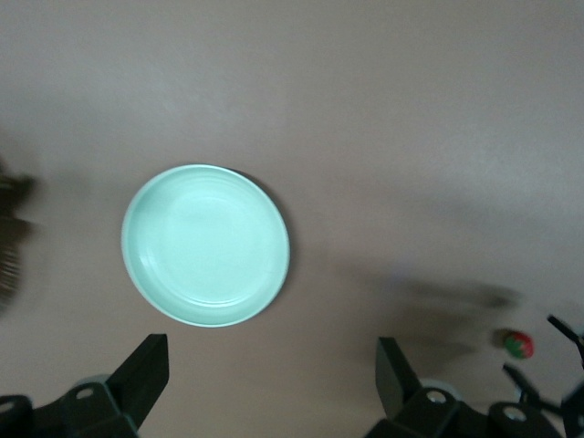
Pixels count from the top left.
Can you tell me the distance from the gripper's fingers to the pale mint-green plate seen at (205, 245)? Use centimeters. 29.2
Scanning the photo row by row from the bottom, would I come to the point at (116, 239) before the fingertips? no
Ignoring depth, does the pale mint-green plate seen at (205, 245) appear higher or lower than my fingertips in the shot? higher
